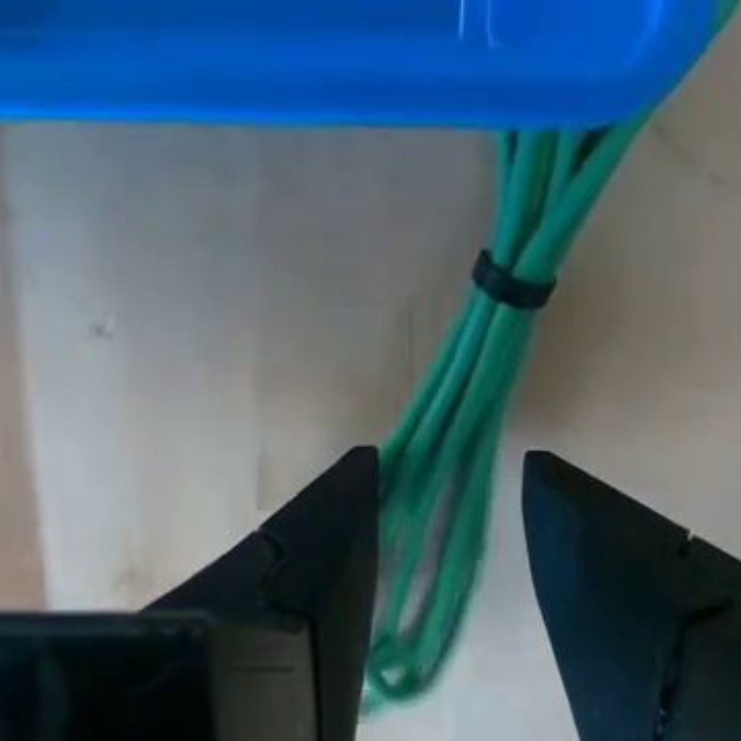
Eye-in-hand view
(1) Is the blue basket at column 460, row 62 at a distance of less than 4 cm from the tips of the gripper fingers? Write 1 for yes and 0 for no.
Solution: 0
